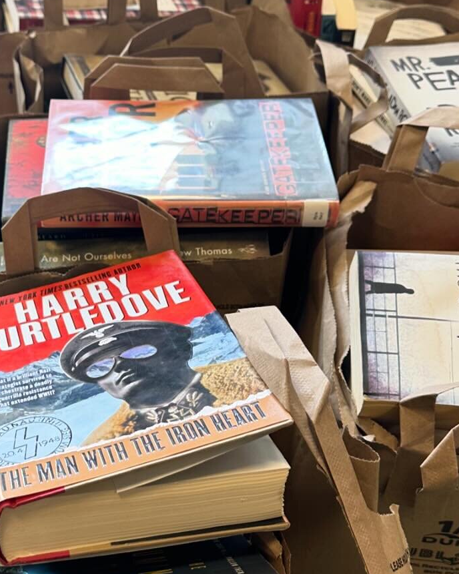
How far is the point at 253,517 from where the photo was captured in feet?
2.46

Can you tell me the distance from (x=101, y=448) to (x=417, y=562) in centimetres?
53

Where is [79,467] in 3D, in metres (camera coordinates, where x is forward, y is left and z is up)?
(0.67, 0.12, -0.14)

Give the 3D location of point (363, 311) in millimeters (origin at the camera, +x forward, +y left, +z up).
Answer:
(1009, -150, -28)

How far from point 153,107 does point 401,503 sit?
60cm

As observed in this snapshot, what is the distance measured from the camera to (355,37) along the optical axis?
1.57m

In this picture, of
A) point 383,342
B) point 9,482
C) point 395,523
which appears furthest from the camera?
point 383,342

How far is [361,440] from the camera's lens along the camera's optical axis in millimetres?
853

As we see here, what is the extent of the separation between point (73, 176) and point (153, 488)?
0.46m

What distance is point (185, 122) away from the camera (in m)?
1.15

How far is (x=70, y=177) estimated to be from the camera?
3.37ft

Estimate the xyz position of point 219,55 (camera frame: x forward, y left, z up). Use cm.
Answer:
(138, 2, 36)

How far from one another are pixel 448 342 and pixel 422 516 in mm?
196

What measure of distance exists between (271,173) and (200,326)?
29 cm

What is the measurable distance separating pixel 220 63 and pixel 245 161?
1.23 feet

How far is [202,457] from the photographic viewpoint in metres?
0.70

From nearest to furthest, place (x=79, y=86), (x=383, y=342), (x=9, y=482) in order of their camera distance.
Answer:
(x=9, y=482)
(x=383, y=342)
(x=79, y=86)

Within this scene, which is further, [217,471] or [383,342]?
[383,342]

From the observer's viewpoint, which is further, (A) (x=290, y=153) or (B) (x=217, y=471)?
(A) (x=290, y=153)

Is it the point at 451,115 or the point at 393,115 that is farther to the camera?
the point at 393,115

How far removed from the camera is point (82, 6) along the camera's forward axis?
5.08ft

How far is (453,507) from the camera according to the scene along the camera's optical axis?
0.97 m

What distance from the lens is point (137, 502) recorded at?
71 centimetres
